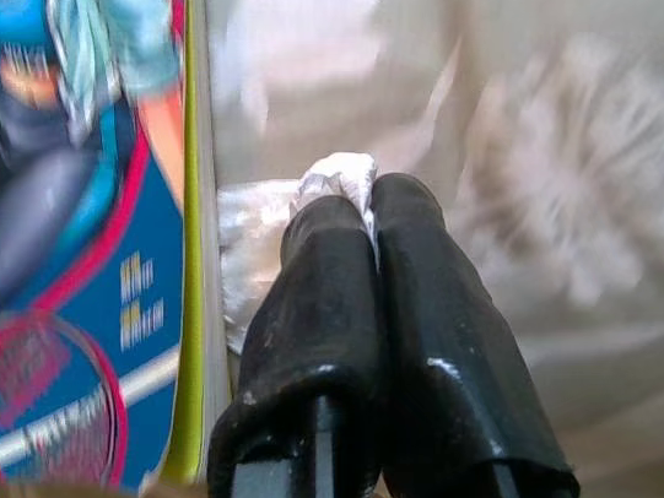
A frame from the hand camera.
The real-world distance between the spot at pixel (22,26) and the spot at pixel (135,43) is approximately 3.2 centimeters.
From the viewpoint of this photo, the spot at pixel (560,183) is 11.4 centimeters away.
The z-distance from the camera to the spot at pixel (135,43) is 12.9 centimeters.
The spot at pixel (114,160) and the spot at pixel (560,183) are 10.9 centimeters apart.
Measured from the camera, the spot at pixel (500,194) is 11.7 centimeters away.
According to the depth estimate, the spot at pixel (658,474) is 12.2 centimeters from the camera.
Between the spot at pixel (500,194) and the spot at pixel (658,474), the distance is 8.2 centimeters.
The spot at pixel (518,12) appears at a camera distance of 11.9 centimeters.
